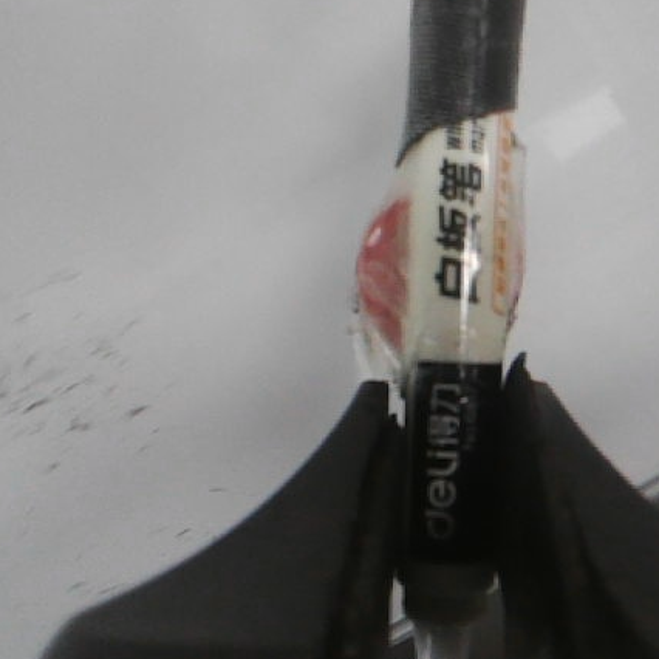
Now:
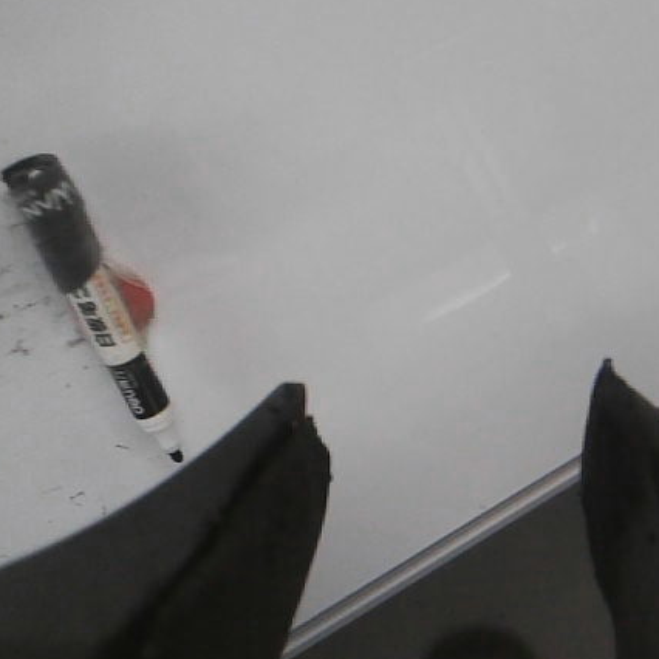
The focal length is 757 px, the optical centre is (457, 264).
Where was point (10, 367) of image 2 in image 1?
[65, 446]
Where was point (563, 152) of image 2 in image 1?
out of view
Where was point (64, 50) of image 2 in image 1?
[10, 116]
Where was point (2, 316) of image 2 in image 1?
[39, 404]
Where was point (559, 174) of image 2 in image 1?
out of view
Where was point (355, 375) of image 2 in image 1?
hidden
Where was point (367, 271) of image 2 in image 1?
hidden
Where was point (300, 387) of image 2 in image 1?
on the gripper
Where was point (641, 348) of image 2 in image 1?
out of view
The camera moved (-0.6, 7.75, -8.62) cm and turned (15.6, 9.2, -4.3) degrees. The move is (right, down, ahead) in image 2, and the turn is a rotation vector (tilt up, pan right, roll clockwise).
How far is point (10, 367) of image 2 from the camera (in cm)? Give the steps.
Match in image 1: (65, 446)
Lens distortion: small
Without the rotation = (65, 446) rotated by (-15.6, -9.2, 4.3) degrees = (-189, 679)
Shift in y = 679 − 367 = 312 px
Pixels from centre = 679 − 264 = 415 px
Depth = (focal length × move down − pixels from centre × move ahead) ÷ shift = (757 × 7.75 − 415 × (-8.62)) ÷ 312 = (5866.75 − (-3577.3)) ÷ 312 = 9444.05 ÷ 312 = 30.3 cm
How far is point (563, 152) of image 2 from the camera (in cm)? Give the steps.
Match in image 1: out of view, so can't triangulate
Depth ≈ 35.6 cm
